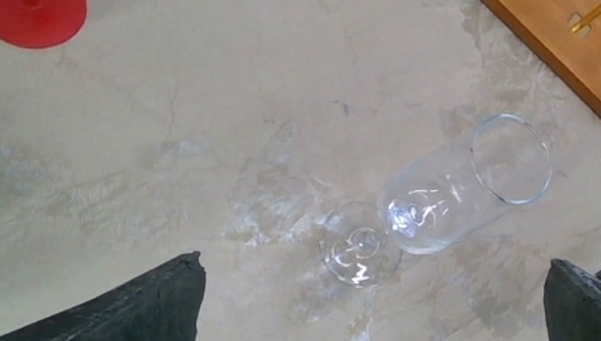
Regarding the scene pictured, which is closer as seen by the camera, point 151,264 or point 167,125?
point 151,264

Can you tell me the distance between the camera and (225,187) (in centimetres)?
48.9

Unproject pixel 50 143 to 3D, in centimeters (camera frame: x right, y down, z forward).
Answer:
(-18.5, -2.0, 47.3)

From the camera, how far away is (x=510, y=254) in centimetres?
52.5

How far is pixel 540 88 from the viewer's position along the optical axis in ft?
1.933

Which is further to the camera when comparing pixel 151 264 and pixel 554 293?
pixel 151 264

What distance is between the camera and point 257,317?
465 millimetres

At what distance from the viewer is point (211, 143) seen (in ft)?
1.634

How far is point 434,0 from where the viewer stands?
592 millimetres

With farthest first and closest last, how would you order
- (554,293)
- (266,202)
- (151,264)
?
(266,202) > (151,264) > (554,293)

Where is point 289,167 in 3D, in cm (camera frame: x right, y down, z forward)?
(-0.7, -0.2, 50.5)

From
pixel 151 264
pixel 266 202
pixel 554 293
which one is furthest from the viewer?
pixel 266 202

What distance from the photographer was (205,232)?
18.74 inches

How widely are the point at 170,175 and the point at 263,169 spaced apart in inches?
2.92

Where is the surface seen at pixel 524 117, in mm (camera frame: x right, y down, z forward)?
(235, -57, 575)

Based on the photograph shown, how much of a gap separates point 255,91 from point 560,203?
1.057 feet

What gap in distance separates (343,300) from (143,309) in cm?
38.1

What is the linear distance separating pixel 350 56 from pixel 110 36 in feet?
0.679

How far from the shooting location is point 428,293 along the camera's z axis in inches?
19.60

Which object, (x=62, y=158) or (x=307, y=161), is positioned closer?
(x=62, y=158)

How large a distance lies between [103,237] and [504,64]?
0.417 m

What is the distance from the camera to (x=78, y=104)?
485mm

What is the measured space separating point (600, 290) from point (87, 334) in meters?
0.093
